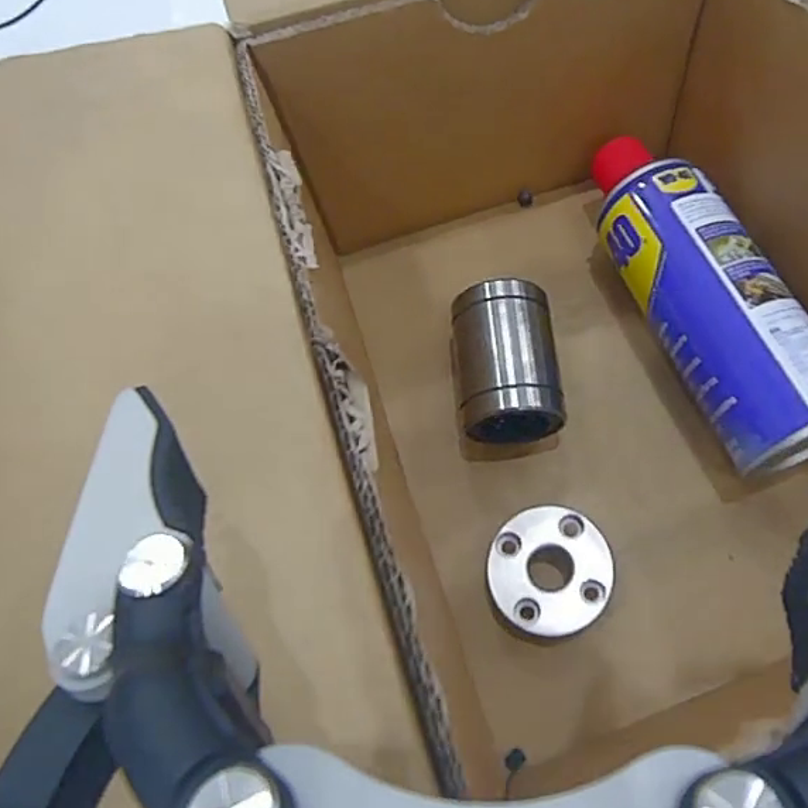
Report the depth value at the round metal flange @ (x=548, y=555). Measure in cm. 32.1 cm
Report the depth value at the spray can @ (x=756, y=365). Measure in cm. 28.8 cm
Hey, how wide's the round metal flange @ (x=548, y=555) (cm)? 5.9 cm
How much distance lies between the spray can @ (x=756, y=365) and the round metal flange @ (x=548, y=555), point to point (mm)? 130 mm
